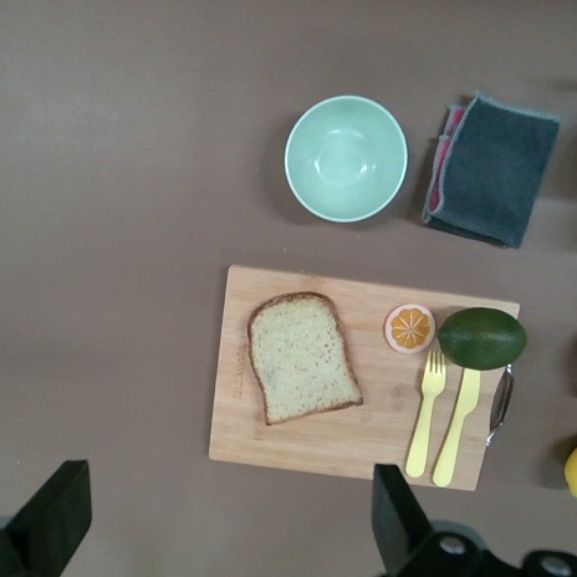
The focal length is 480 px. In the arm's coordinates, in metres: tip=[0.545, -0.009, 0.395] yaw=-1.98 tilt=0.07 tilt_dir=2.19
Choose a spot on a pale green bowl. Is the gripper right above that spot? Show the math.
Pale green bowl: at (346, 156)
Where the gripper would land: (267, 293)
Offset right in the picture: about 0.087 m
Offset up in the picture: about 0.149 m
Picture right, in the arm's axes = (cos(yaw), sin(yaw)) = (cos(-1.98), sin(-1.98)) = (-0.398, -0.917)
Picture up, in the arm's axes = (-sin(yaw), cos(yaw)) = (0.917, -0.398)
Move = offset right * picture right + offset up * picture up = 0.087 * (-0.398, -0.917) + 0.149 * (0.917, -0.398) = (0.102, -0.139) m
Goal = tip + move = (0.545, -0.009) + (0.102, -0.139) = (0.647, -0.148) m
Length of the move = sqrt(0.102^2 + (-0.139)^2) = 0.172 m
Lined up (within 0.02 m)? 0.172 >= 0.02, so no
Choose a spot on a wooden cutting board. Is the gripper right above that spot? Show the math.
Wooden cutting board: at (341, 442)
Where the gripper would land: (267, 293)
Offset right in the picture: about 0.087 m
Offset up in the picture: about -0.185 m
Picture right, in the arm's axes = (cos(yaw), sin(yaw)) = (cos(-1.98), sin(-1.98)) = (-0.398, -0.917)
Picture up, in the arm's axes = (-sin(yaw), cos(yaw)) = (0.917, -0.398)
Move = offset right * picture right + offset up * picture up = 0.087 * (-0.398, -0.917) + (-0.185) * (0.917, -0.398) = (-0.204, -0.006) m
Goal = tip + move = (0.545, -0.009) + (-0.204, -0.006) = (0.341, -0.015) m
Length of the move = sqrt((-0.204)^2 + (-0.006)^2) = 0.204 m
Lined up (within 0.02 m)? 0.204 >= 0.02, so no
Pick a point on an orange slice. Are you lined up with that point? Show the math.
Orange slice: at (409, 326)
Where the gripper would land: (267, 293)
Offset right in the picture: about 0.161 m
Offset up in the picture: about -0.039 m
Picture right, in the arm's axes = (cos(yaw), sin(yaw)) = (cos(-1.98), sin(-1.98)) = (-0.398, -0.917)
Picture up, in the arm's axes = (-sin(yaw), cos(yaw)) = (0.917, -0.398)
Move = offset right * picture right + offset up * picture up = 0.161 * (-0.398, -0.917) + (-0.039) * (0.917, -0.398) = (-0.100, -0.132) m
Goal = tip + move = (0.545, -0.009) + (-0.100, -0.132) = (0.445, -0.141) m
Length of the move = sqrt((-0.100)^2 + (-0.132)^2) = 0.166 m
Lined up (within 0.02 m)? 0.166 >= 0.02, so no
